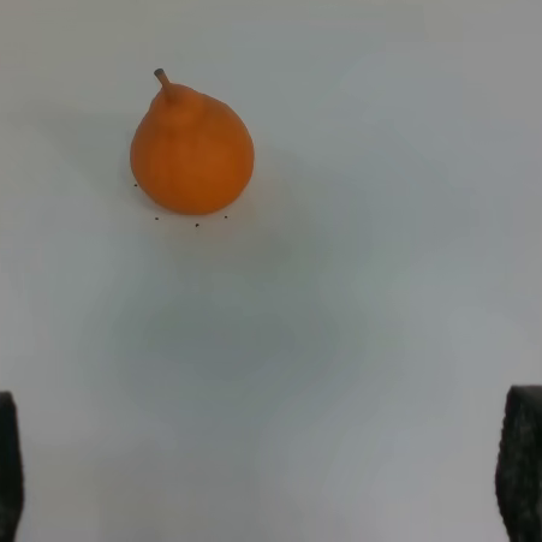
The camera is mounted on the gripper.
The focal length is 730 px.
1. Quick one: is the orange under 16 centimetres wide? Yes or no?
yes
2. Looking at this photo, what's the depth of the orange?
45 centimetres
